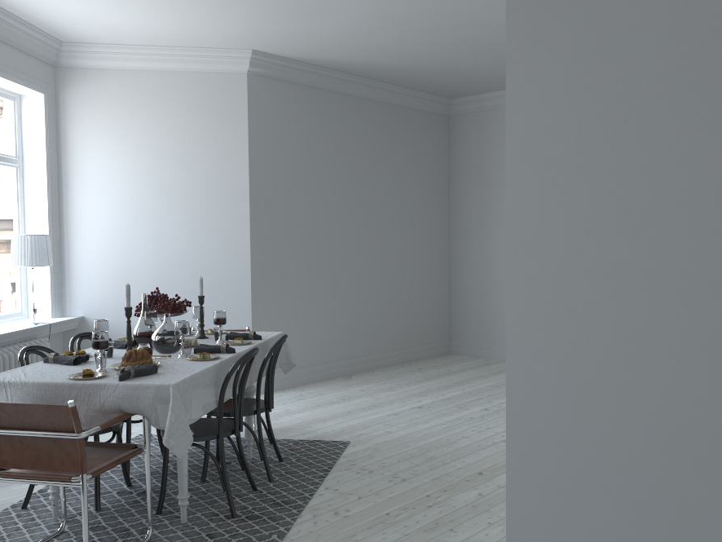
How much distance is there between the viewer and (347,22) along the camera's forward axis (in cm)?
609

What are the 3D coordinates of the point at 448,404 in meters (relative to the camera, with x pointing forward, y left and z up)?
(6.64, -0.81, -1.23)

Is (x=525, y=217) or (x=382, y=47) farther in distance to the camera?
(x=382, y=47)

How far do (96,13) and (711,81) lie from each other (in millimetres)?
5551

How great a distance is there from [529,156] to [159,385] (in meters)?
2.42

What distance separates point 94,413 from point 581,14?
2923mm

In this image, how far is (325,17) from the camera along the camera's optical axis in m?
5.96

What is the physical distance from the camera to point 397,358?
8.82 metres

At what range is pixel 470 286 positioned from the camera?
944 centimetres

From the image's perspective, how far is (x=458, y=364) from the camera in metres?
8.80

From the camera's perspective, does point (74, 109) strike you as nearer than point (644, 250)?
No

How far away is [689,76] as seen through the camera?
4.33ft

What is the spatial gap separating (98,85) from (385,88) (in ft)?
10.6

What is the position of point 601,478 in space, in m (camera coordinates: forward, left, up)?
(1.46, -0.49, -0.42)

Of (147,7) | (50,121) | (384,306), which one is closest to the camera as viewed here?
(147,7)

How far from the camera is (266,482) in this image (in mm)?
4506

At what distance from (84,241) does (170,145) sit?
122 cm

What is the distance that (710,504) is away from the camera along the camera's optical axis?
1.32 m

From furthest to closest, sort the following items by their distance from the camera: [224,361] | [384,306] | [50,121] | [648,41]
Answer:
[384,306]
[50,121]
[224,361]
[648,41]

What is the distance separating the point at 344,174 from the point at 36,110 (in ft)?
10.4

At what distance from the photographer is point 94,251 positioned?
6858mm

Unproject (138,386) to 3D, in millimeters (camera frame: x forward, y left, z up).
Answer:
(3435, 1054, -550)

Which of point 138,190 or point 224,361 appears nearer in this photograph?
point 224,361
